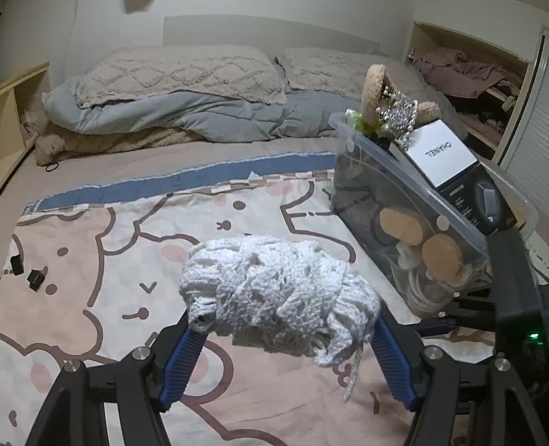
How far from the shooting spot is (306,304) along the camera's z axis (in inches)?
3.26

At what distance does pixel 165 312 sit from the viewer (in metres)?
0.324

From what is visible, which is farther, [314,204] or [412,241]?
[314,204]

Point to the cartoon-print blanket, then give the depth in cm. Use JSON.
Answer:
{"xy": [119, 241], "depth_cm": 40.8}

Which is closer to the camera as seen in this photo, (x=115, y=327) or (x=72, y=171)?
(x=115, y=327)

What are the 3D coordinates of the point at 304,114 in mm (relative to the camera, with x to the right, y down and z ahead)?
(95, -354, 791)

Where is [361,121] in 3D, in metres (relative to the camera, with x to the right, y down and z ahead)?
(0.146, -0.174, 0.397)

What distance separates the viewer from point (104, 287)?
1.104ft

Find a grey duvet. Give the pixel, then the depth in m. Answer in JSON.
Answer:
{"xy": [169, 109], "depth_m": 0.646}

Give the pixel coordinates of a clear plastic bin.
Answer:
[409,215]

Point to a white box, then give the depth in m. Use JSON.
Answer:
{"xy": [440, 152], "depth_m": 0.293}

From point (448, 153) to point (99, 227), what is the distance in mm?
601

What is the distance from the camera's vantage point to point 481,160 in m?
0.912

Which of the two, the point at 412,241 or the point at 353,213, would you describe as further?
the point at 353,213

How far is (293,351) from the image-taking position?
87mm

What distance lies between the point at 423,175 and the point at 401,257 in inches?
5.79

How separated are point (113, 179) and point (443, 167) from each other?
26.47 inches

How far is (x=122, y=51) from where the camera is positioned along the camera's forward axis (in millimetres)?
663

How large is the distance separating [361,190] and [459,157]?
182 mm

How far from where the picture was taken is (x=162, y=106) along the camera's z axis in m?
0.630

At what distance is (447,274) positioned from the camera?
0.293 m
